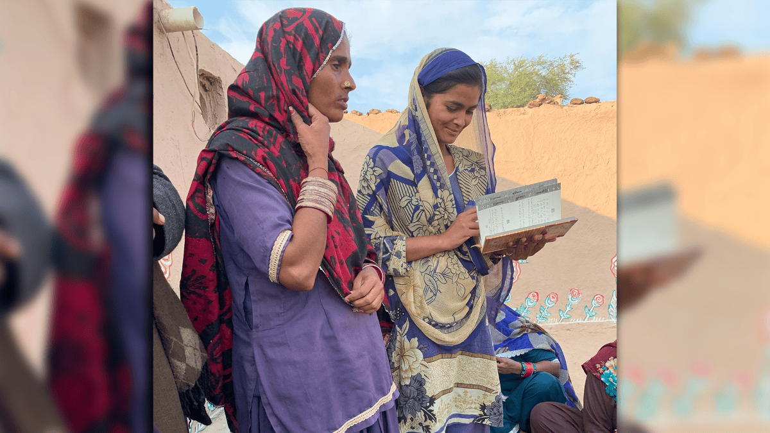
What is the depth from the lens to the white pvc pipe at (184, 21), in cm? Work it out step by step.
Edges: (160, 21), (202, 17)
True size parallel to the image plane: about 25.1 cm
Apparent size = sqrt((202 - 160)^2 + (21 - 17)^2) = 42 px
Focal length: about 450 px
Distance = focal length * true size / apparent size = 450 * 25.1 / 42 = 268.9 cm
